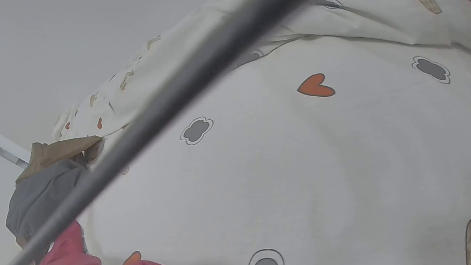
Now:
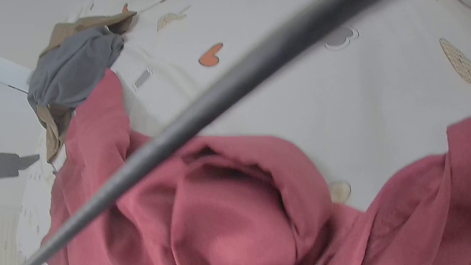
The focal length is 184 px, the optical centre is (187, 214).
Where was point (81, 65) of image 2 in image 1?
[48, 208]
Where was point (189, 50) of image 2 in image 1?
[118, 246]
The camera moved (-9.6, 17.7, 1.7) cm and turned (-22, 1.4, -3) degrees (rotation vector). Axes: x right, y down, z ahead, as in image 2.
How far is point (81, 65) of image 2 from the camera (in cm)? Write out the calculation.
Same point in image 1: (48, 208)
Lens distortion: too large to triangulate
Depth ≈ 32.3 cm
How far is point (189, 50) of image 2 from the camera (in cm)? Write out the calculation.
Same point in image 1: (118, 246)
Lens distortion: too large to triangulate
Depth ≈ 20.4 cm
